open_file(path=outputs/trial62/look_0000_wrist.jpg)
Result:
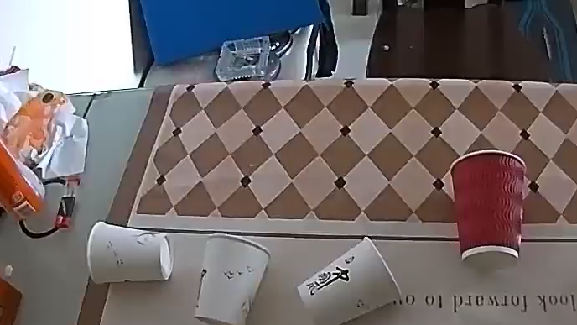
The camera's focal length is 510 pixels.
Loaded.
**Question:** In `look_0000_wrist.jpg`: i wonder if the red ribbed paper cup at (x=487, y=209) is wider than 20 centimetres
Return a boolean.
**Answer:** False

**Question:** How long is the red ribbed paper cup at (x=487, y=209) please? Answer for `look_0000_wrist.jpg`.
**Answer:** 12.2 centimetres

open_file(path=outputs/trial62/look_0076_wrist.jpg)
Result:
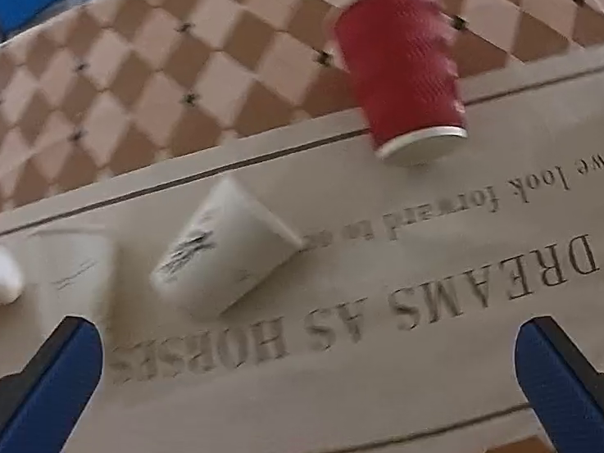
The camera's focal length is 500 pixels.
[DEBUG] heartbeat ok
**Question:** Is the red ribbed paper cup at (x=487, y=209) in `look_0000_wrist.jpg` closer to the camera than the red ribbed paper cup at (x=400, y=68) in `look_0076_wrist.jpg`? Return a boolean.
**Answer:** False

